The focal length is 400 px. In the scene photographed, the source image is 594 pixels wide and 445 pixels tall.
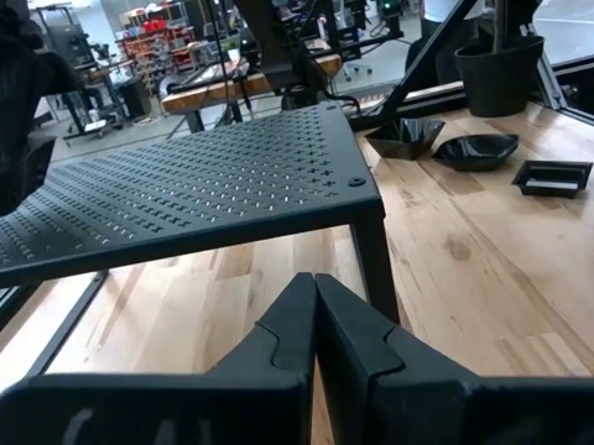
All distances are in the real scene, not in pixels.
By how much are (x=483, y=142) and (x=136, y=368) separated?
45.9 cm

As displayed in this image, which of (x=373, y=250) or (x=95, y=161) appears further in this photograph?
(x=95, y=161)

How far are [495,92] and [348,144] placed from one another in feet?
1.615

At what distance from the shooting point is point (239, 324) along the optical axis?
34.6 centimetres

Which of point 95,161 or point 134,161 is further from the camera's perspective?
point 95,161

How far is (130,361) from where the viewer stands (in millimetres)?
333

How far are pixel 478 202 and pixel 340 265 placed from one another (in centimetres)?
17.0

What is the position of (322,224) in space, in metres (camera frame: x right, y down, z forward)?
(0.012, 0.001, 0.196)

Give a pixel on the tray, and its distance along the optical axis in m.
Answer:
(193, 186), 0.263 m

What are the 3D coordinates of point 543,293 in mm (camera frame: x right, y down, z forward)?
(182, 53, 300)

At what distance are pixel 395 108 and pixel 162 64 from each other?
3.388 meters

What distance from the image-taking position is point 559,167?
42.6 cm

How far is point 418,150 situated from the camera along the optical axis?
561 millimetres

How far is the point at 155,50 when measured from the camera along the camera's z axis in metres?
3.527

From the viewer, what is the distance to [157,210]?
239 millimetres

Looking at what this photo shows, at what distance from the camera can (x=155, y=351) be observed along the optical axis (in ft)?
1.105

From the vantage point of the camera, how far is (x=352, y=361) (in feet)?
0.225
